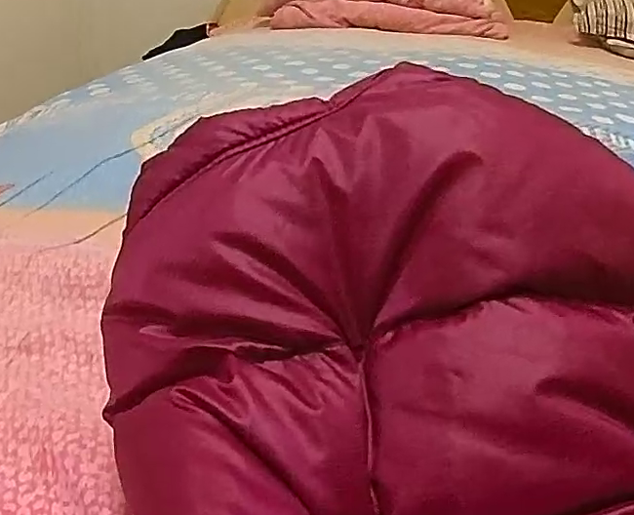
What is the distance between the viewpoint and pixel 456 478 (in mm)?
124

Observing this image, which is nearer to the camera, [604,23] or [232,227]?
[232,227]

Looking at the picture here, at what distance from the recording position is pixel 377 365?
0.137m

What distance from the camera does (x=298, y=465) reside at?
0.390 feet

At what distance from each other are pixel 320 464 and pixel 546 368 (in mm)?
59

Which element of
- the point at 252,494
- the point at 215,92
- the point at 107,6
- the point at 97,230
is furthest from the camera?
the point at 107,6

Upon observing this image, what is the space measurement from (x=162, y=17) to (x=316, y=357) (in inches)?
80.07

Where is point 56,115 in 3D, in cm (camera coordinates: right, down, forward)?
(-32.4, -19.9, 70.8)

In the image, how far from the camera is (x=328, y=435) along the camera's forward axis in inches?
4.93

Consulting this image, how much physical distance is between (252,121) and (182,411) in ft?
0.269

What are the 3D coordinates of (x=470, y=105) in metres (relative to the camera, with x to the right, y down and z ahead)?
(0.042, -0.044, 0.160)

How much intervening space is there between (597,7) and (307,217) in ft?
4.902

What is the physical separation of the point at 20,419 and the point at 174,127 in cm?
41.8

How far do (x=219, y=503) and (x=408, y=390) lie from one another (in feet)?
0.164

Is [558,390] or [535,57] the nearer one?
[558,390]

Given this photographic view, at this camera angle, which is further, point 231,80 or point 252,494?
point 231,80

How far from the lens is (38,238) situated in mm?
364

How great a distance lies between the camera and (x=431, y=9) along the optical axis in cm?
126.3

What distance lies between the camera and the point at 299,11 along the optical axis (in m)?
1.300

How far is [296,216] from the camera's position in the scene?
14.4 centimetres

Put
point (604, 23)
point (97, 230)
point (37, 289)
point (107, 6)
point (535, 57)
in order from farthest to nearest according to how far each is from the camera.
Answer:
point (107, 6), point (604, 23), point (535, 57), point (97, 230), point (37, 289)

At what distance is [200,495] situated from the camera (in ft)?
0.358

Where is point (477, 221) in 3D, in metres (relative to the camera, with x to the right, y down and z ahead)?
(0.040, -0.010, 0.146)
